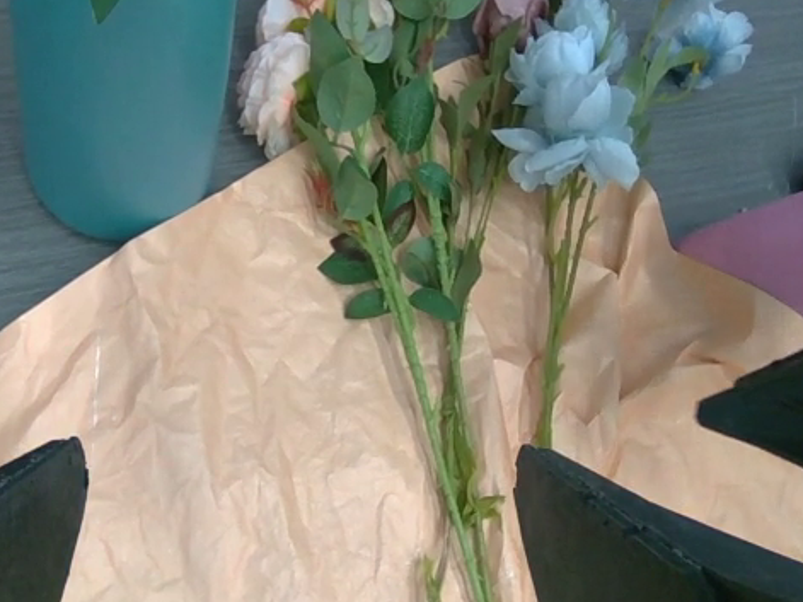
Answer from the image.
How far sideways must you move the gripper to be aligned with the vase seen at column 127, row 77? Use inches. 2.5 in left
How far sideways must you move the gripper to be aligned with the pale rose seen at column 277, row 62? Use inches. 0.5 in left
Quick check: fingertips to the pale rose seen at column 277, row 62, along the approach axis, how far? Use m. Approx. 0.293 m
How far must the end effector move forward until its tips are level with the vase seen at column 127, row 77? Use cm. Approx. 17.2 cm
